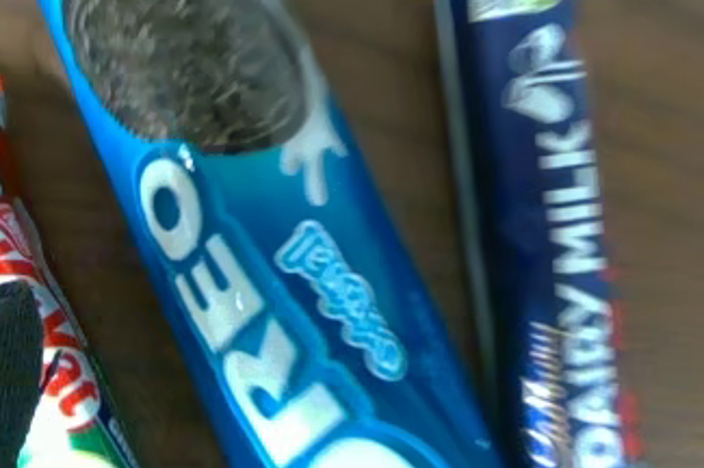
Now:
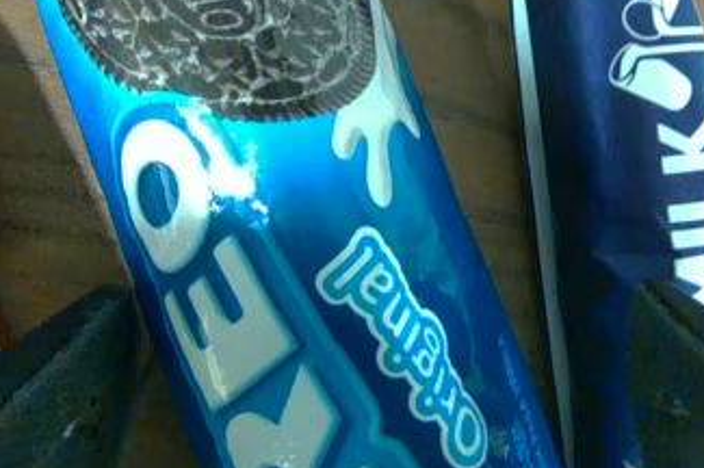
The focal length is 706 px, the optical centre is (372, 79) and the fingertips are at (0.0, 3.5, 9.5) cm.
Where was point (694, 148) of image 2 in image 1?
[567, 149]
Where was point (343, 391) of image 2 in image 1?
[300, 331]
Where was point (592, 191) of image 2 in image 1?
[493, 185]
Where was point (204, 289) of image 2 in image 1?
[203, 270]
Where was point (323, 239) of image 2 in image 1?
[278, 230]
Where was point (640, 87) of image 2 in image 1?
[524, 108]
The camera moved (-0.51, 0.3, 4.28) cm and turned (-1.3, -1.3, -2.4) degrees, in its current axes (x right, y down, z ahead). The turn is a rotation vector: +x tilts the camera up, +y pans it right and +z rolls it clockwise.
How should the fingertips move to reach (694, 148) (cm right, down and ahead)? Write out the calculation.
In image 1: (567, 149)
Lens distortion: small
Corrected for the turn = (567, 149) rotated by (1.3, 1.3, 2.4) degrees = (581, 142)
Parallax in x = 581 − 694 = -113 px
Pixels from centre = 581 − 372 = 209 px
Depth = (focal length × move right − pixels from centre × move ahead) ÷ parallax = (706 × (-0.51) − 209 × 4.28) ÷ (-113) = (-360.06 − 894.52) ÷ (-113) = -1254.58 ÷ (-113) = 11.1 cm
Right of the camera = (x − centre x) × depth ÷ focal length = (694 − 372) × 11.1 ÷ 706 = 5.1 cm
Down from the camera = (y − centre y) × depth ÷ focal length = (148 − 79) × 11.1 ÷ 706 = 1.1 cm
From the fingertips = (right, down, depth) − fingertips = (5.1, 1.1, 11.1) − (0.0, 3.5, 9.5) = (5.1, -2.4, 1.6) cm
Would closing now pinch that exact spot? no
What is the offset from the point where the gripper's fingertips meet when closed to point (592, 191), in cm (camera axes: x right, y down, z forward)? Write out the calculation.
In image 1: (493, 185)
Lens distortion: small
Corrected for the turn = (493, 185) rotated by (1.3, 1.3, 2.4) degrees = (505, 174)
Parallax in x = 505 − 592 = -87 px
Pixels from centre = 505 − 372 = 133 px
Depth = (focal length × move right − pixels from centre × move ahead) ÷ parallax = (706 × (-0.51) − 133 × 4.28) ÷ (-87) = (-360.06 − 569.24) ÷ (-87) = -929.3 ÷ (-87) = 10.7 cm
Right of the camera = (x − centre x) × depth ÷ focal length = (592 − 372) × 10.7 ÷ 706 = 3.3 cm
Down from the camera = (y − centre y) × depth ÷ focal length = (191 − 79) × 10.7 ÷ 706 = 1.7 cm
From the fingertips = (right, down, depth) − fingertips = (3.3, 1.7, 10.7) − (0.0, 3.5, 9.5) = (3.3, -1.8, 1.2) cm
Would closing now pinch that exact spot? no
